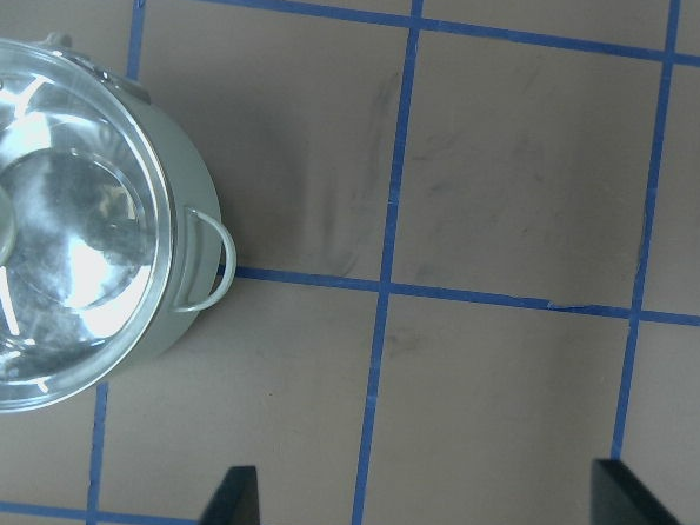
Q: in gripper-cam coordinates, is the lid an up move or a down move? Use a full sentence.
A: In the wrist camera image, pointing straight at the lid requires the gripper to move up.
Q: 18 centimetres forward along the gripper axis — would that still leave it short of the lid? Yes or no?
A: Yes
Q: Left or right of the gripper: the lid? Use a full sentence.
A: Measured against the claw, the lid lies left.
